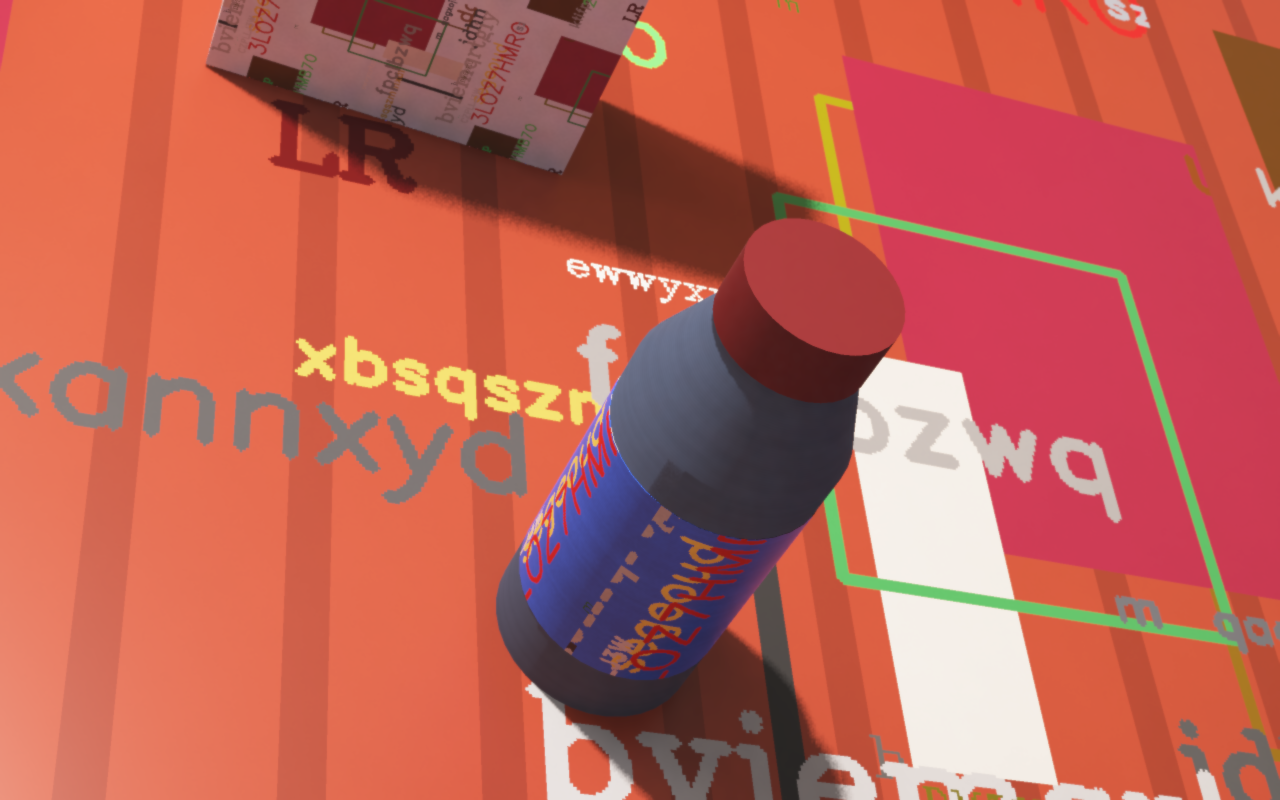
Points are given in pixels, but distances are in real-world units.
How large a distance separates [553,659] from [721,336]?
87 millimetres

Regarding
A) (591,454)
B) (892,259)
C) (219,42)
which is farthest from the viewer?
(892,259)

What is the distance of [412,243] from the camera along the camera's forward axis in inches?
17.91

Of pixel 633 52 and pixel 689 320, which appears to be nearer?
pixel 689 320

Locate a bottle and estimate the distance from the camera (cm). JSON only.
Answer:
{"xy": [699, 471], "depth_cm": 33.8}

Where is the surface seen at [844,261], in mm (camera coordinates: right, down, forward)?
(35, -24, 336)

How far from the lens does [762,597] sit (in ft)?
1.408

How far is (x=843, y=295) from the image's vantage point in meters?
0.330

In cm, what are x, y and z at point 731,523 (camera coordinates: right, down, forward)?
(1.6, 2.2, 34.5)

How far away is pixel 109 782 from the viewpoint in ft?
1.136

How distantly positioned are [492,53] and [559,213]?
44 millimetres

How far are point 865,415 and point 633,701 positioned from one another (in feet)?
0.383

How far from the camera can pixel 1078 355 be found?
52.2 cm

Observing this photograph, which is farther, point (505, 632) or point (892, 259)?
point (892, 259)

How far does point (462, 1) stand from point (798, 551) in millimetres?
146

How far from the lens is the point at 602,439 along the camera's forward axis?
0.356m

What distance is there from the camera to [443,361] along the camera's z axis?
43.6 centimetres

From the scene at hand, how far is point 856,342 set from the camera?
1.064 feet
